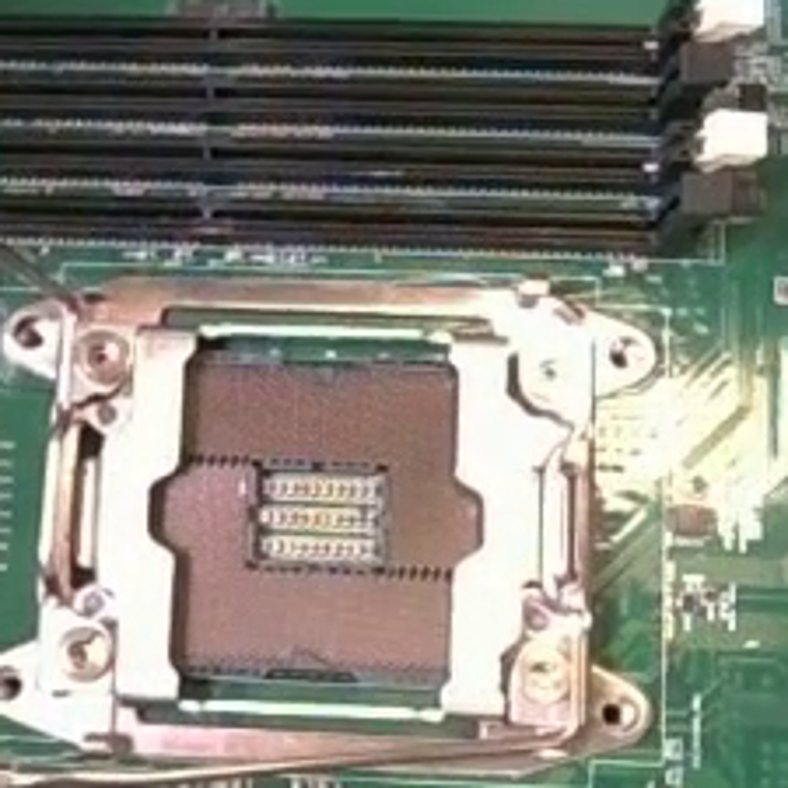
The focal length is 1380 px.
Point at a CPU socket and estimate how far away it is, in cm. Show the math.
Location: (313, 541)
Opposite edges: (43, 520), (589, 531)
Apparent span = sqrt((589 - 43)**2 + (531 - 520)**2) = 546 px
True span ~ 8.4 cm
Distance from the camera = focal length * true span / apparent span = 1380 * 8.4 / 546 = 21.2 cm
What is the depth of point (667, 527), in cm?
21.3
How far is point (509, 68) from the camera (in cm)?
22.1
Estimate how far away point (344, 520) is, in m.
0.215
